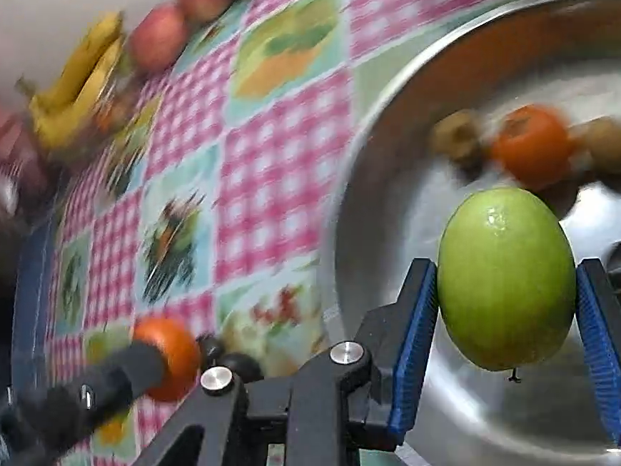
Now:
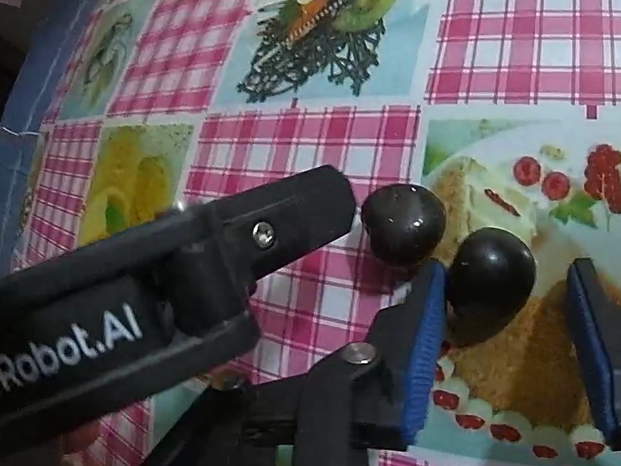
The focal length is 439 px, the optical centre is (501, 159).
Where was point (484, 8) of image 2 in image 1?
[230, 218]
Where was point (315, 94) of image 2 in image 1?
[174, 293]
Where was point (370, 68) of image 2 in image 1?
[193, 271]
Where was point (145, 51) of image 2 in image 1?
[94, 279]
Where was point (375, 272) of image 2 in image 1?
hidden
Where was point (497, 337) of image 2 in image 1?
hidden
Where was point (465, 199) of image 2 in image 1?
[236, 335]
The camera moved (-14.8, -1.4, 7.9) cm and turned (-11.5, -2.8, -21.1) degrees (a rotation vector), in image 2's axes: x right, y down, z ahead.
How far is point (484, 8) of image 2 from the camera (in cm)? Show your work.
Match in image 1: (230, 218)
Lens distortion: too large to triangulate
Estimated depth: about 16.8 cm
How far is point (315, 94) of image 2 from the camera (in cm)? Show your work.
Match in image 1: (174, 293)
Lens distortion: too large to triangulate
Estimated depth: about 16.9 cm
